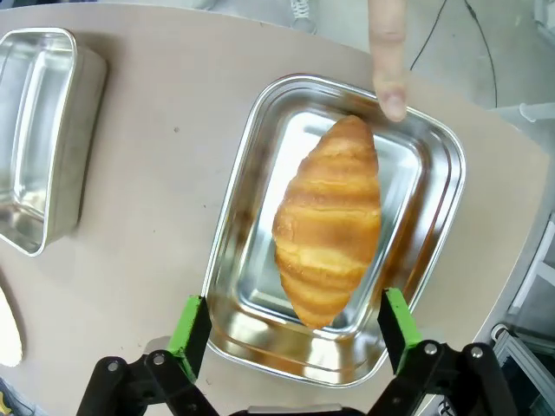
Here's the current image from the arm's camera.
Q1. What's the z-distance of the spot at pixel (x=191, y=224) from the camera?
A1. around 23.9 cm

Q2. Seen from the camera, which is farther off, the bread at pixel (x=329, y=221) or the spot at pixel (x=404, y=318)?
A2. the bread at pixel (x=329, y=221)

Q3. Tell me the distance from the viewpoint to the spot at pixel (x=450, y=204).
A3. around 16.3 cm

